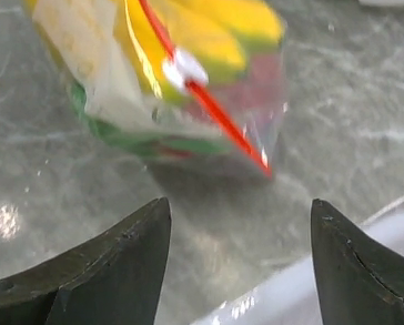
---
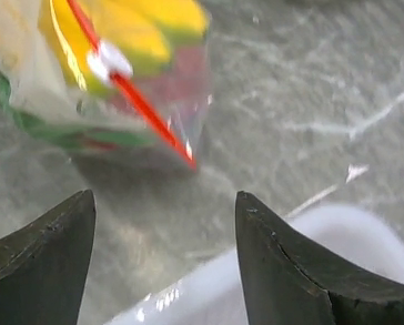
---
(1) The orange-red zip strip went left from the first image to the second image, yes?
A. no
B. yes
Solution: B
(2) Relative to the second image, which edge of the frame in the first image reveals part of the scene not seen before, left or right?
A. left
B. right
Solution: A
